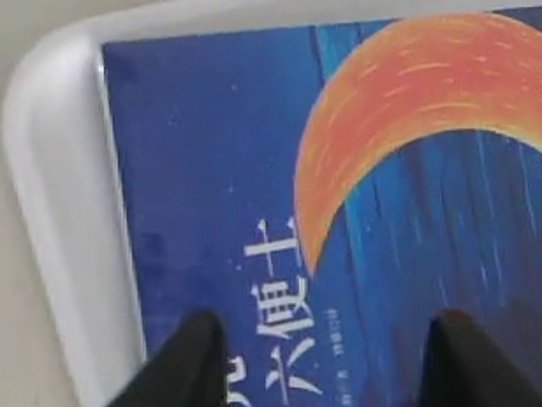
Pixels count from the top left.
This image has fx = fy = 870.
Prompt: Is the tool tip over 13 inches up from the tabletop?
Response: No.

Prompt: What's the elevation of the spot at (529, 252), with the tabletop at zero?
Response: 0.8 inches.

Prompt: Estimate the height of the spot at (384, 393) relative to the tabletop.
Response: 0.6 inches.

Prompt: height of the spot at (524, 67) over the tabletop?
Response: 0.9 inches.

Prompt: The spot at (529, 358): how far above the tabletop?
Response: 0.7 inches.

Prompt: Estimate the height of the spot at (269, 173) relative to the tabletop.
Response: 0.7 inches.

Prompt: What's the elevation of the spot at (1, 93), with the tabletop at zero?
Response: 0.0 inches.

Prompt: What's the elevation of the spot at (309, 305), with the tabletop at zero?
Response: 0.6 inches.

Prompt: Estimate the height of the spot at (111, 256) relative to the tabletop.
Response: 0.0 inches.

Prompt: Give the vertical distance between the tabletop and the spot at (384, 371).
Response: 0.6 inches.

